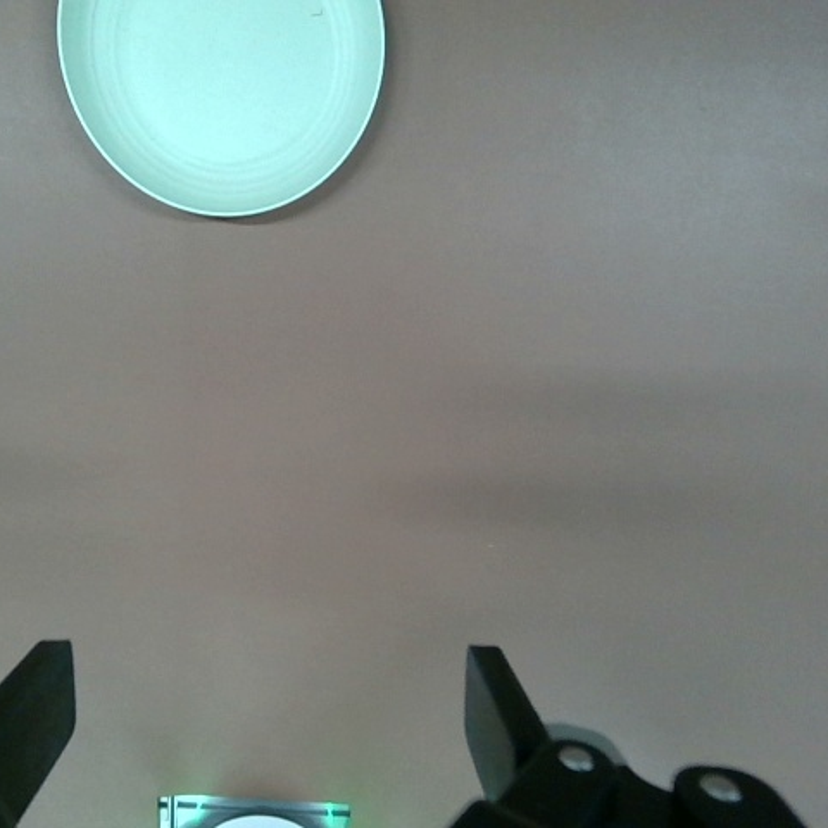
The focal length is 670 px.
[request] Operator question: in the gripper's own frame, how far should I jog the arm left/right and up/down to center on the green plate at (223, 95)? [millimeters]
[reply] Move the gripper 57 mm to the left and 255 mm up.
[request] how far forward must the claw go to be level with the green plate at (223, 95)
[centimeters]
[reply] Roughly 35.4 cm.
